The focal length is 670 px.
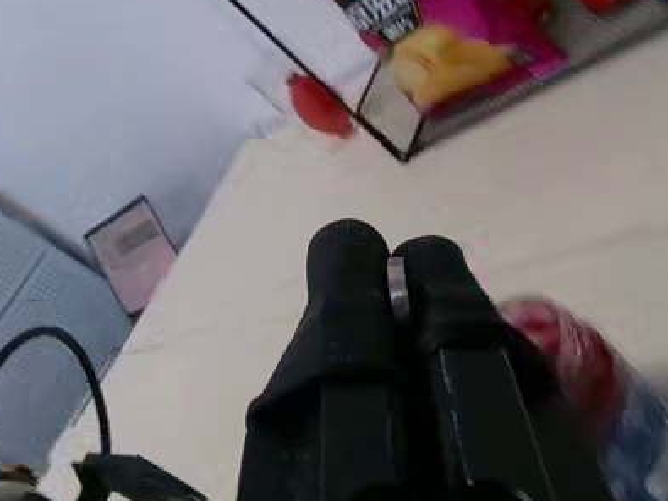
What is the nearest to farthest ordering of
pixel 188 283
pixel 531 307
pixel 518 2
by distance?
pixel 531 307
pixel 518 2
pixel 188 283

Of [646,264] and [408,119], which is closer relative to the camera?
[646,264]

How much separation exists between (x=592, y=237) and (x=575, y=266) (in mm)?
19

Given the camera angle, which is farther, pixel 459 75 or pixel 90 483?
pixel 459 75

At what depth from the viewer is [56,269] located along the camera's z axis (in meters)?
1.646

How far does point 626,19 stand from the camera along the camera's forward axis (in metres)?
0.447

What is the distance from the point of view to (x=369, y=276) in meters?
0.085

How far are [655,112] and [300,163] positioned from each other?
459mm

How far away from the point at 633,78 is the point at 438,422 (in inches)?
15.87

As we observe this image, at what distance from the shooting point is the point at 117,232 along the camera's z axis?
1.292m

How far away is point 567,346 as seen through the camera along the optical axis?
21.8 cm

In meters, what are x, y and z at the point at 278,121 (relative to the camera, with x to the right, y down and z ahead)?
(-0.081, -0.191, 0.980)

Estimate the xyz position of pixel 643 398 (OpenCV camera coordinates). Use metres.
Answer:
(0.103, 0.049, 0.226)

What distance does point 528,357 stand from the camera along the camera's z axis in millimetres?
74

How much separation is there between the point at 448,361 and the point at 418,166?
1.620ft

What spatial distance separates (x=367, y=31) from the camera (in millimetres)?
495

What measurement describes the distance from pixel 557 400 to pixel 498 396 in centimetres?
1.4

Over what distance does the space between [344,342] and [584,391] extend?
0.168 metres

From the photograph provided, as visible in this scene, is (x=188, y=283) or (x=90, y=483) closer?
(x=90, y=483)

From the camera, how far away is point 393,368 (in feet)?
0.213

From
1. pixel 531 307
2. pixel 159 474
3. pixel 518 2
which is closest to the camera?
pixel 531 307

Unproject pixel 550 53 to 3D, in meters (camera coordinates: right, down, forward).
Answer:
(0.156, -0.142, 0.477)

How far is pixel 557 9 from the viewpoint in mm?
529
